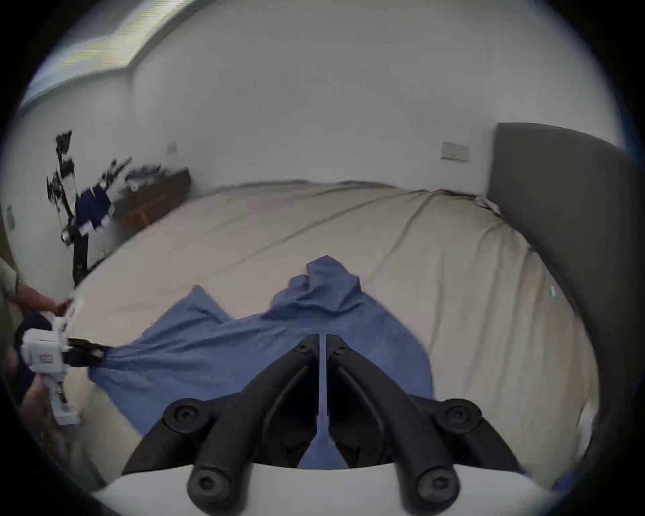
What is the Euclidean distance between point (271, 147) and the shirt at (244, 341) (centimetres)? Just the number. 118.2
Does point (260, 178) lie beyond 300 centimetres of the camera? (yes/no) no
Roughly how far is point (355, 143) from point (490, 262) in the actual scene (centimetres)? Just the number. 90.5
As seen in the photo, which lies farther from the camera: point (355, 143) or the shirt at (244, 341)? point (355, 143)
